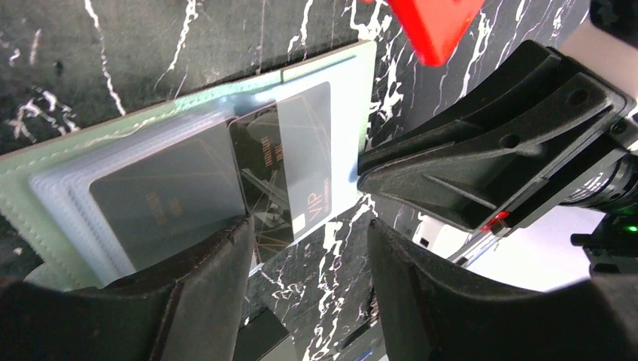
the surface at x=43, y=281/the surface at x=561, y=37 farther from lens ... surface at x=561, y=37
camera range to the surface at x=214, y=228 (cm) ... 14
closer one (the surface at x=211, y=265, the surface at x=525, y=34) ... surface at x=211, y=265
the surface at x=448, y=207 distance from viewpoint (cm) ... 20
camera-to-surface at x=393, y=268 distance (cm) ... 10
